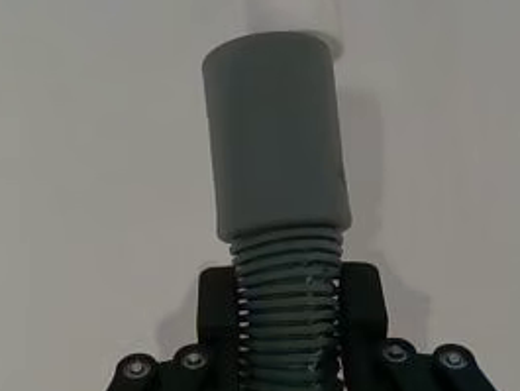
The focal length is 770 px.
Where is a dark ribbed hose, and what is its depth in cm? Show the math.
Position in the image: (285, 266)
Edges: (242, 340), (336, 340)
Size in the image = 336 − 242 = 94 px
Actual size ≈ 2.0 cm
Distance = focal length × actual size ÷ size in the image = 770 × 2.0 ÷ 94 = 16.4 cm
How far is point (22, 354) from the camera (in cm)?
21.3
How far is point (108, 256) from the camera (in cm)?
22.7
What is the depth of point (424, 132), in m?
0.262
